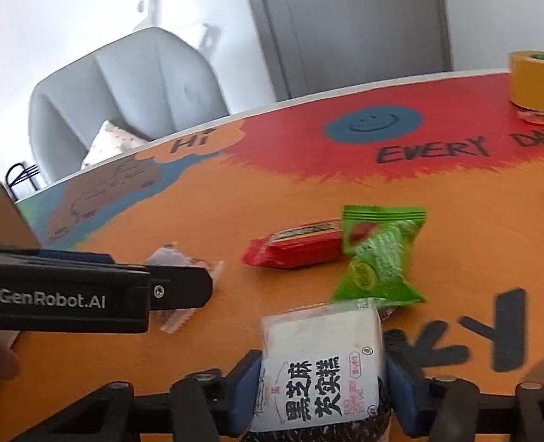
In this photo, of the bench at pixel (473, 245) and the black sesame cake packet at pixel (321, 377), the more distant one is the bench.
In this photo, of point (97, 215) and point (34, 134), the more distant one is point (34, 134).
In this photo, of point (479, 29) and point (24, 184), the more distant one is point (24, 184).
